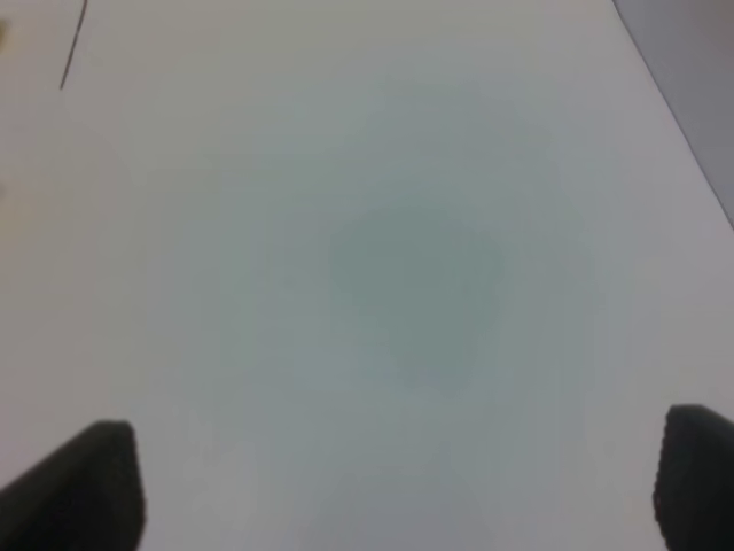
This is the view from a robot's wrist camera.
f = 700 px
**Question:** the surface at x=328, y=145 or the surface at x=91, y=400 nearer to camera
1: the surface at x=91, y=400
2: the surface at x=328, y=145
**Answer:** 1

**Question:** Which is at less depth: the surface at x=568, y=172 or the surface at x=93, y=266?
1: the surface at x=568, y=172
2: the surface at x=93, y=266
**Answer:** 2

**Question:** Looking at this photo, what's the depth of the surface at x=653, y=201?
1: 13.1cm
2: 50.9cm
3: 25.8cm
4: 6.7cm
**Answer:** 2

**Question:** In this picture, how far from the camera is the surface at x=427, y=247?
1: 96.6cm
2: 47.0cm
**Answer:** 2

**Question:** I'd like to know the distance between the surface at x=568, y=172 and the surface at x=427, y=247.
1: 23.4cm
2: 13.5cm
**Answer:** 2

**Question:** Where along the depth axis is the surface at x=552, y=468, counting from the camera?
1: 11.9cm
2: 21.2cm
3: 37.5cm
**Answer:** 3

